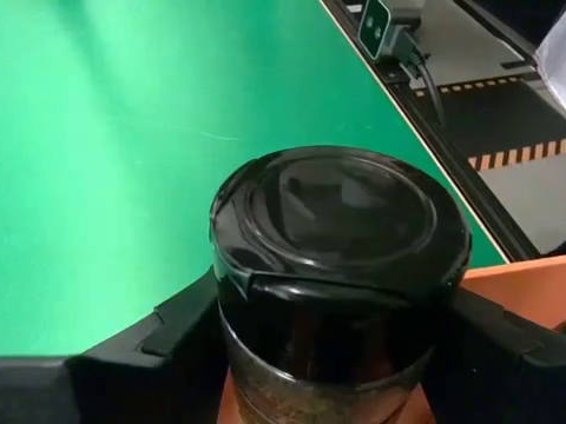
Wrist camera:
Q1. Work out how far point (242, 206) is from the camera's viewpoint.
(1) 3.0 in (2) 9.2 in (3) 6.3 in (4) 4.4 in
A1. 1

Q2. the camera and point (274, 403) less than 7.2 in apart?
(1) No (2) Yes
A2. 2

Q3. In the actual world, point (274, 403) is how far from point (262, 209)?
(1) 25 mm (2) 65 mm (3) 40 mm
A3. 3

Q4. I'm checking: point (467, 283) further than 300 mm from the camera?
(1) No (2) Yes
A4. 1

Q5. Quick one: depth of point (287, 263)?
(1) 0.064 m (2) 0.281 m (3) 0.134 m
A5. 1

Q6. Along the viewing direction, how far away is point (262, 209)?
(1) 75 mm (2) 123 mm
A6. 1

